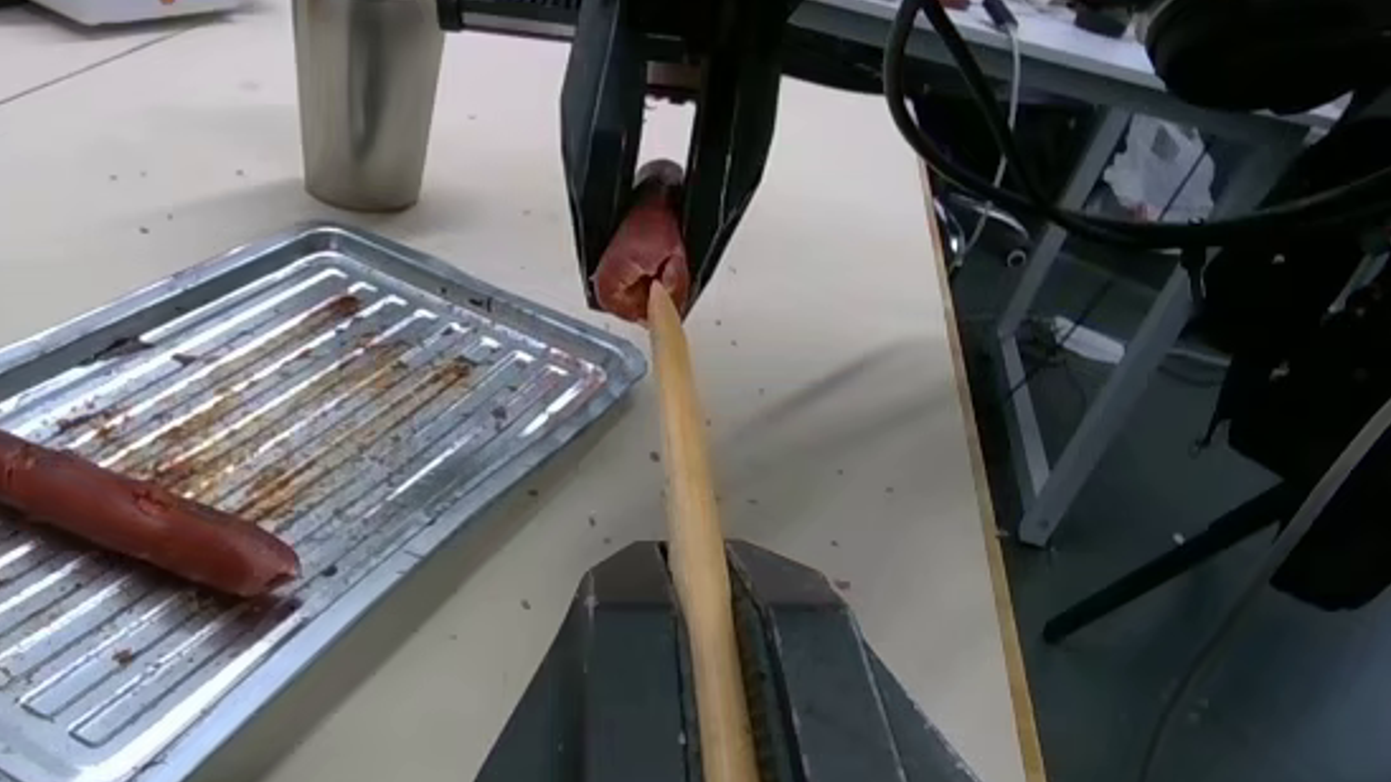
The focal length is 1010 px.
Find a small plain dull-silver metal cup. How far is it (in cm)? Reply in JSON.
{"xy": [371, 82], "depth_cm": 38.5}
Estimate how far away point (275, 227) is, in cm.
38.7
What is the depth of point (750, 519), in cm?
28.3
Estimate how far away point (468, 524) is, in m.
0.249
